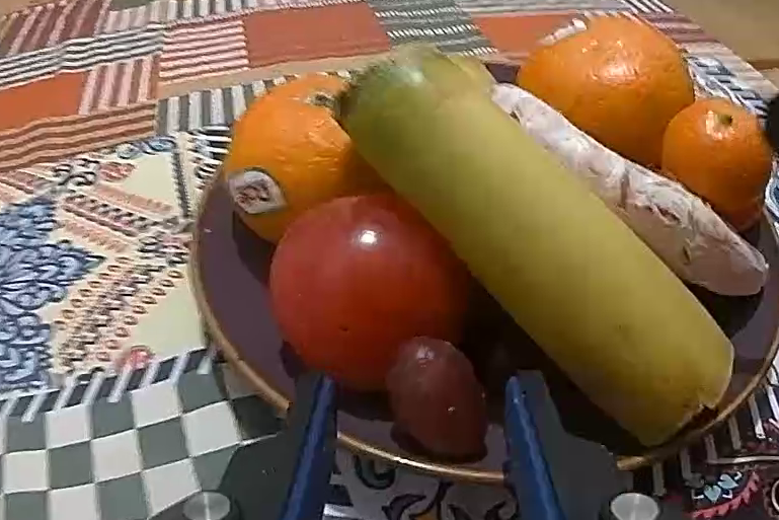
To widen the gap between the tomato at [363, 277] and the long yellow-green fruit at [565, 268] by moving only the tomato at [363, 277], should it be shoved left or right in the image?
left
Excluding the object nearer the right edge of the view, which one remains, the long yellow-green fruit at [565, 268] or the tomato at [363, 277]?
the tomato
